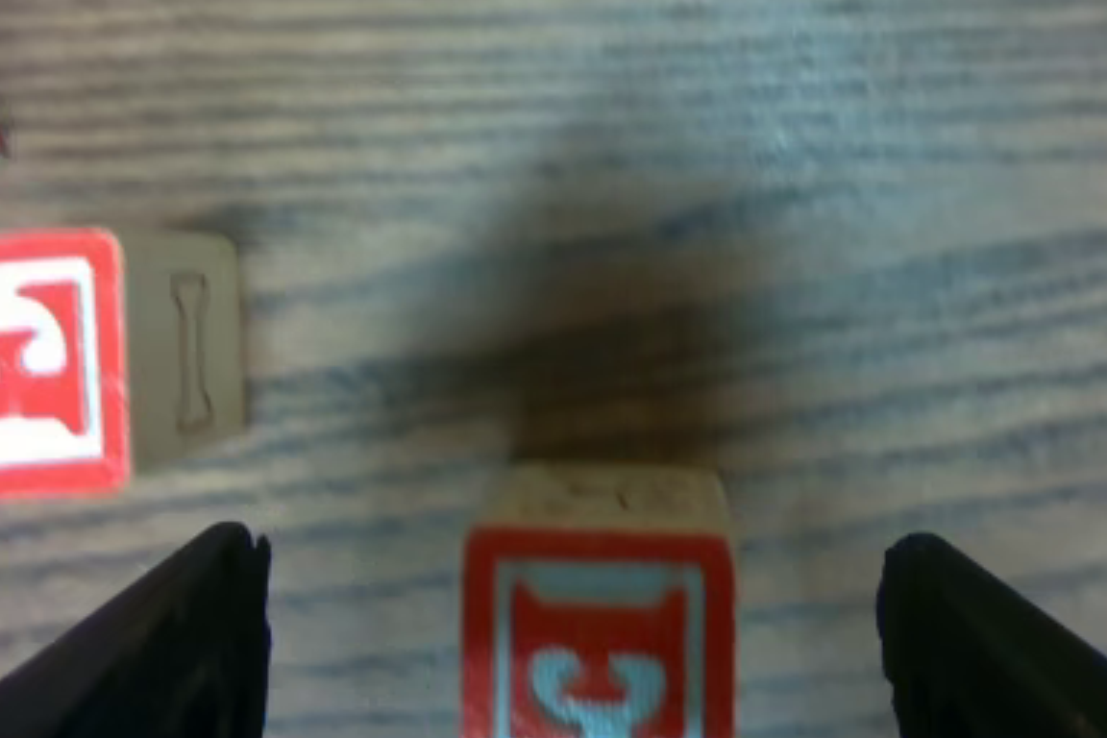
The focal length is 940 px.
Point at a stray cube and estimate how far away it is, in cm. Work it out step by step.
Position in the image: (61, 330)
Endpoints: (54, 232), (65, 494)
Size in pixels = sqrt((65 - 54)^2 + (494 - 232)^2) = 262 px
Real size: about 3.0 cm
Distance = focal length * real size / size in pixels = 940 * 3.0 / 262 = 10.8 cm
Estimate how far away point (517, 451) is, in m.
0.131
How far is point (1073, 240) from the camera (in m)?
0.126
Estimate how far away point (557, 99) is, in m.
0.132
